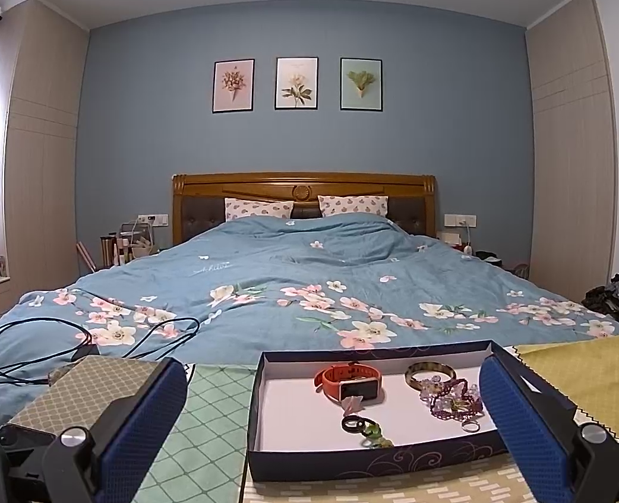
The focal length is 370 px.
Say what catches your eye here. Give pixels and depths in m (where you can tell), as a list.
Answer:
- orange watch [349,381]
- gold bangle [428,375]
- blue floral duvet [299,288]
- shallow dark blue box [376,459]: 0.242 m
- black cable [31,347]
- phone [29,436]

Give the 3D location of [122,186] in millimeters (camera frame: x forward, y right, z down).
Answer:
(2504, -1428, -491)

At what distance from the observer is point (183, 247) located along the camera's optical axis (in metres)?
1.78

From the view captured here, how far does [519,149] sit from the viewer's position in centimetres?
240.1

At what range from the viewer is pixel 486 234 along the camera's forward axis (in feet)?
8.23

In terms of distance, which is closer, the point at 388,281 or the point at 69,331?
the point at 69,331

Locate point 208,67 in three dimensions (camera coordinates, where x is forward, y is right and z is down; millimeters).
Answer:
(2368, -752, -1341)

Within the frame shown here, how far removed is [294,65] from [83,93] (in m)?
1.77

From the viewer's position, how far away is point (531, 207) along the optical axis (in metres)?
2.46

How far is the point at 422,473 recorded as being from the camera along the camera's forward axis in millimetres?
245

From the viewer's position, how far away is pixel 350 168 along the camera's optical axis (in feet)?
8.06

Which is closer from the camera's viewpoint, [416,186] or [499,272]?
[499,272]

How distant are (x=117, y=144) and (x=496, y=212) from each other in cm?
292.4

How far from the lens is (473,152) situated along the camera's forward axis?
241.8cm

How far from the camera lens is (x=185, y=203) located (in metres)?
2.42

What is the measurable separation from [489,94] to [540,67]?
1.679ft

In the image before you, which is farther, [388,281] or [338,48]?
[338,48]

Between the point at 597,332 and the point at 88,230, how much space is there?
3140 mm
